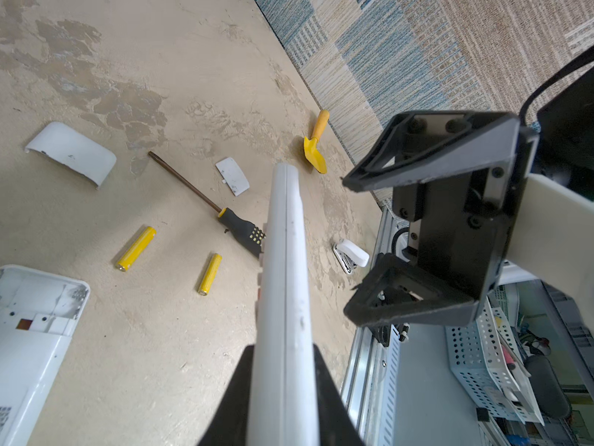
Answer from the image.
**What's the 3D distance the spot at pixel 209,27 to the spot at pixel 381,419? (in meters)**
0.671 m

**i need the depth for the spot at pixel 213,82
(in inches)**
15.0 in

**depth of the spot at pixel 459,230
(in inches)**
6.4 in

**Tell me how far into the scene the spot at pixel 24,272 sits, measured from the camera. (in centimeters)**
15.8 cm

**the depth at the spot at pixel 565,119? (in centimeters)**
16.5 cm

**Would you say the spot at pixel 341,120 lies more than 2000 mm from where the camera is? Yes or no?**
No

